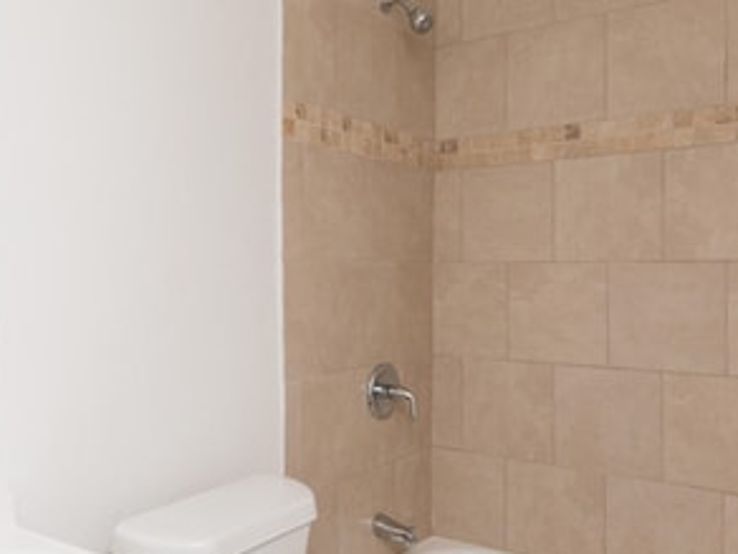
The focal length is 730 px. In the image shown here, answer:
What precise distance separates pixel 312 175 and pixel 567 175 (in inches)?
30.7

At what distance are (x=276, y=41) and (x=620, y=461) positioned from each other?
147cm

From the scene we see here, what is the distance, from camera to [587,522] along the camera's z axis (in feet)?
7.04

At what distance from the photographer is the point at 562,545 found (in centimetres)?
219

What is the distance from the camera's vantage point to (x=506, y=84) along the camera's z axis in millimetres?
2269

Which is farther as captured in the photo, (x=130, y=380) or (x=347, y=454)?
(x=347, y=454)

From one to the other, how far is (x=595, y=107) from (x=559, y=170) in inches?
8.0

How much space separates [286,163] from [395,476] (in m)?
1.01

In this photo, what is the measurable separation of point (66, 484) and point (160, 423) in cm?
23

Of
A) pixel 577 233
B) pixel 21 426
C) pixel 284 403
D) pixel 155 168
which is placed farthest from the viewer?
pixel 577 233

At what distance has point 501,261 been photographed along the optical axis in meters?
2.29

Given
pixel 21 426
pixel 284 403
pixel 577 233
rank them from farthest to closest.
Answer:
pixel 577 233 → pixel 284 403 → pixel 21 426

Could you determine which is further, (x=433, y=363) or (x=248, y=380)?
(x=433, y=363)

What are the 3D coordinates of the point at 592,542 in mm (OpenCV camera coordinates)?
(637, 757, 2139)

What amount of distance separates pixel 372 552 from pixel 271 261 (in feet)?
3.02

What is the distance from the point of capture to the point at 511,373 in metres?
2.27

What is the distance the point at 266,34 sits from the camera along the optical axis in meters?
1.76

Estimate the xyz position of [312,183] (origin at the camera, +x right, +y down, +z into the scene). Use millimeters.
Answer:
(-149, -244, 1886)

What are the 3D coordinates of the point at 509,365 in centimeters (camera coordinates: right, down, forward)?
(43, 27, 228)

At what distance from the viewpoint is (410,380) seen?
2.28 m

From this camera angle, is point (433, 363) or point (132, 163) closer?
point (132, 163)

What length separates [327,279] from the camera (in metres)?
1.94

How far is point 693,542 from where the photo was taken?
78.4 inches
